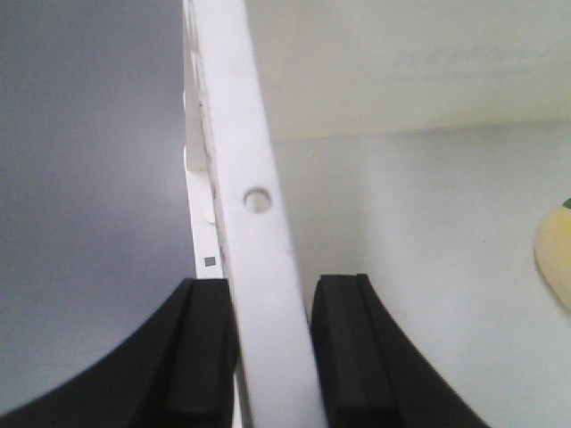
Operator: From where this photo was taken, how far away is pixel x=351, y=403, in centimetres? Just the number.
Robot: 7
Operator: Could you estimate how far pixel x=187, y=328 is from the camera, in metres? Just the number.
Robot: 0.09
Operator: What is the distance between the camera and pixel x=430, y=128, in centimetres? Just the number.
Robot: 36
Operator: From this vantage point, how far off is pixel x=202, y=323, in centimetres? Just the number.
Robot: 9
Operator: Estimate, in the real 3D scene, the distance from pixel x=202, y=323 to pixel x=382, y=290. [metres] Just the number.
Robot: 0.25
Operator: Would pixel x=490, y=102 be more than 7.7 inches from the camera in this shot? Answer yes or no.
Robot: yes
